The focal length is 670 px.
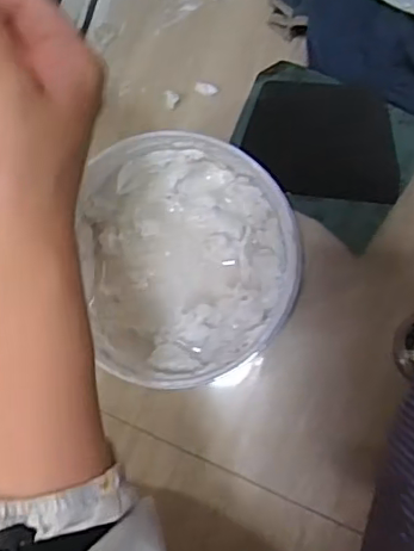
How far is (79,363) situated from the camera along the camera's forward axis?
10.94 inches

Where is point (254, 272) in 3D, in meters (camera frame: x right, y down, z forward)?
(0.032, -0.002, 0.453)

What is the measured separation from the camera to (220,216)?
46.1cm

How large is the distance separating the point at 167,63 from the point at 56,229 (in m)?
0.30

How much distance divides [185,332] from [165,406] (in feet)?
0.30

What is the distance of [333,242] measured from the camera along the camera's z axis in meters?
0.51

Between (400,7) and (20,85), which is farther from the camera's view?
(400,7)

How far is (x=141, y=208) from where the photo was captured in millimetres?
464

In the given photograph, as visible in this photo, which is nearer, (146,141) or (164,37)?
(146,141)

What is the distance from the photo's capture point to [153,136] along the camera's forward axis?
42.7 cm

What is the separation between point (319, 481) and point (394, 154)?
0.24 m

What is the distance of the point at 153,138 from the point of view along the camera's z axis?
0.43m

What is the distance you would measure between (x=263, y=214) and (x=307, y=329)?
0.11 meters

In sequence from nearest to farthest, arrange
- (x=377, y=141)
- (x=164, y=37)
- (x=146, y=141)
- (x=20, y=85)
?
1. (x=20, y=85)
2. (x=146, y=141)
3. (x=377, y=141)
4. (x=164, y=37)

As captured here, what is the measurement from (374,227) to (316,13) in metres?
0.16

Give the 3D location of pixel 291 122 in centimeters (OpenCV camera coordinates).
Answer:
(6.2, -11.3, 49.0)

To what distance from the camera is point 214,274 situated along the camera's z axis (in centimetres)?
45.7

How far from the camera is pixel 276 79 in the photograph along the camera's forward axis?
481mm

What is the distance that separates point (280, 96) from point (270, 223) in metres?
0.10

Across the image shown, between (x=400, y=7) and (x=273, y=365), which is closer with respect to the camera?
(x=400, y=7)

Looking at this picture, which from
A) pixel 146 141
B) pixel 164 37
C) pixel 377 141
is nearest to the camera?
pixel 146 141

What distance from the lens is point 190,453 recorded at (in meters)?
0.51

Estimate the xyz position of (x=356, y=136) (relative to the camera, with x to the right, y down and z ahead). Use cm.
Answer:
(10.7, -10.0, 48.2)
